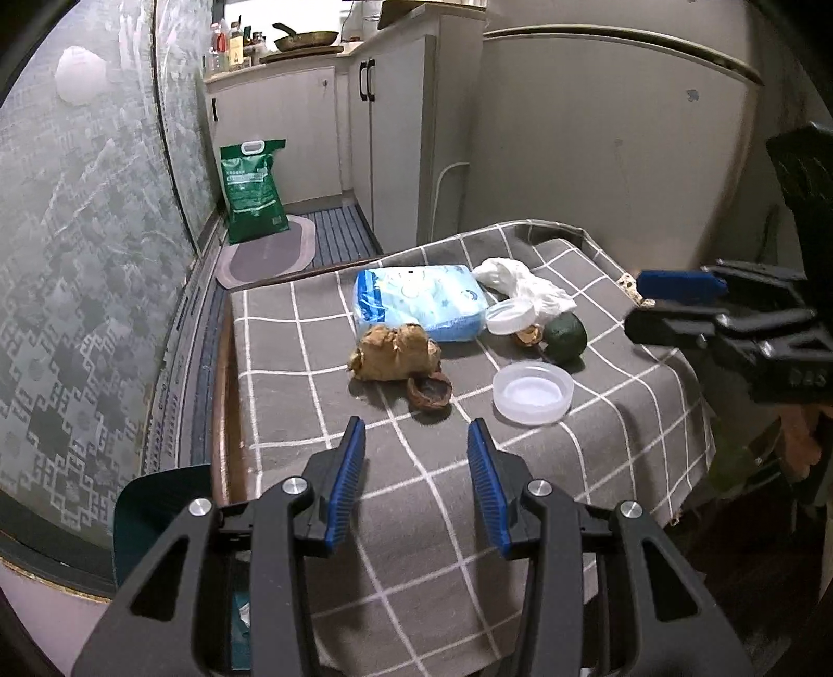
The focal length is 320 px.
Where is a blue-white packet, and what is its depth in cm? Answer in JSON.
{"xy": [443, 299], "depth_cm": 18.3}
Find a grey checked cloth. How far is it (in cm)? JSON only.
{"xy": [417, 596], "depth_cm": 9.4}
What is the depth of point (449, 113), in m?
0.427
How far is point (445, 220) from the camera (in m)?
0.573
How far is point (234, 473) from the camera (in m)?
0.116
